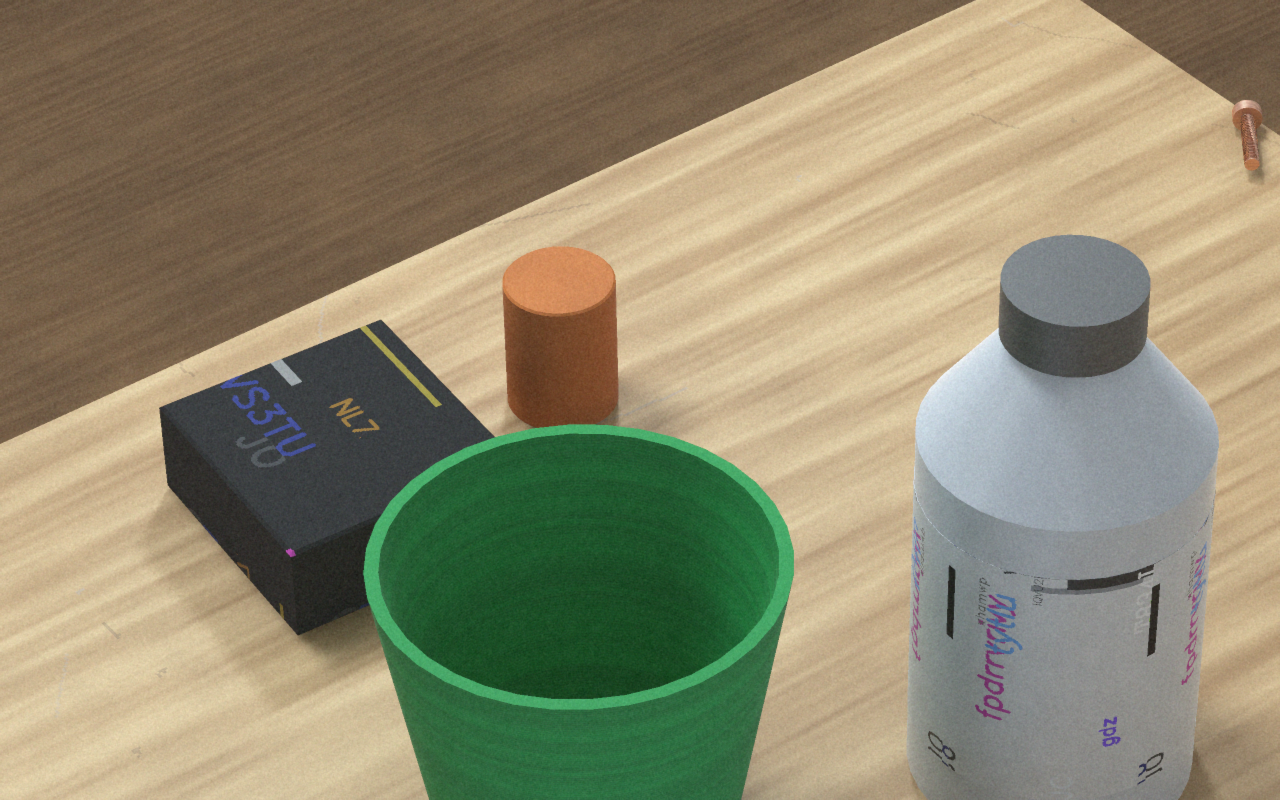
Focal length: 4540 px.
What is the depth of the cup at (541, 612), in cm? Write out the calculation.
Physical size ≈ 8.3 cm
Endpoints: (372, 612), (784, 612)
Size in the image = 784 - 372 = 412 px
Depth = focal length · physical size / size in the image = 4540 · 8.3 / 412 = 91.5 cm
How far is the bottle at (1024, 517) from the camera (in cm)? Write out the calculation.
Physical size ≈ 6.1 cm
Endpoints: (913, 514), (1212, 523)
Size in the image = √((1212 - 913)² + (523 - 514)²) = 299 px
Depth = focal length · physical size / size in the image = 4540 · 6.1 / 299 = 92.6 cm
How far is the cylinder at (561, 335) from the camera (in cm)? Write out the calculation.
Physical size ≈ 2.6 cm
Endpoints: (505, 338), (616, 333)
Size in the image = √((616 - 505)² + (338 - 333)²) = 111 px
Depth = focal length · physical size / size in the image = 4540 · 2.6 / 111 = 106.3 cm
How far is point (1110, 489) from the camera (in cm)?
91.0
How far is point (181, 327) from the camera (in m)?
2.596
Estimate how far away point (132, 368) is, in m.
2.568
